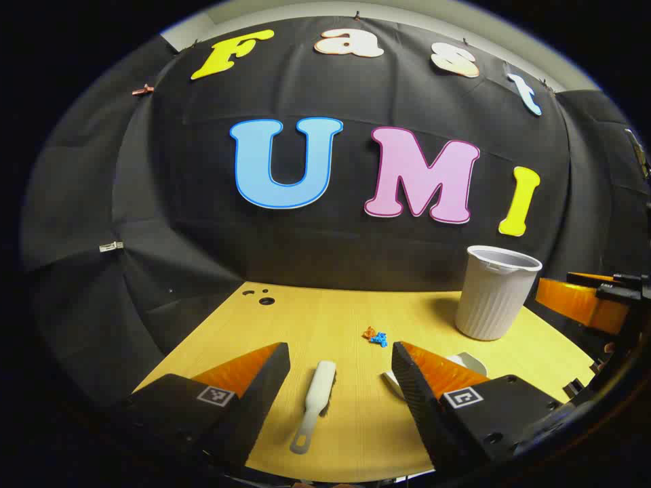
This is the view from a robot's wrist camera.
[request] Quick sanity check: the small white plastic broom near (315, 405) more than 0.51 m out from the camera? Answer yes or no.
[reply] No.
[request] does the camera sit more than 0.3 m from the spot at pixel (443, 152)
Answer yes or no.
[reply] Yes.
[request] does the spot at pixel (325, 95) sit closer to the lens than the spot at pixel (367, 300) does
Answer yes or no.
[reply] Yes.
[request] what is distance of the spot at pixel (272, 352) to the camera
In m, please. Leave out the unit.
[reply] 0.128
